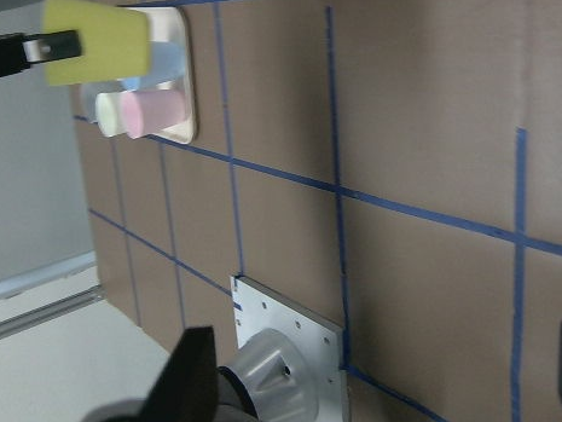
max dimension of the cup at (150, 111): 9.7 cm.
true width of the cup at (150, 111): 6.4 cm.
